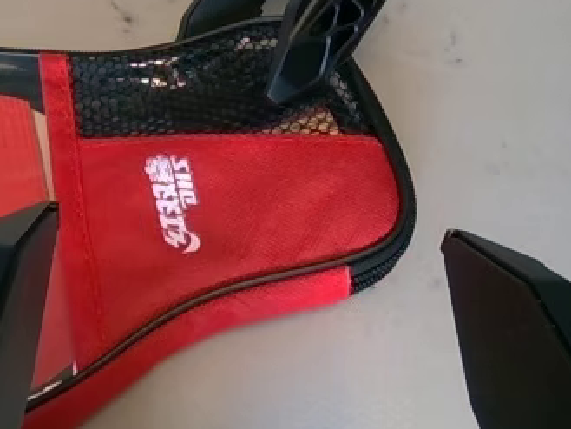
Q: Work out how far point [318, 211] is from the small white logo located at [172, 204]. In centimetres, please. Tell me briefly.
A: 5.3 cm or so.
Q: Can you tell how far the small white logo located at [172, 204] is from the camera (centimetres)? Tell me briefly.
A: Estimated at 24.3 cm.
Q: Depth difference? point [111, 124] vs. point [18, 315]. In centimetres, please. Answer in a sentence.
A: My estimate is 16.4 cm.
Q: What's the z-distance of point [318, 211] from the camera (centimetres)? Answer in a sentence.
A: Its depth is about 25.1 cm.
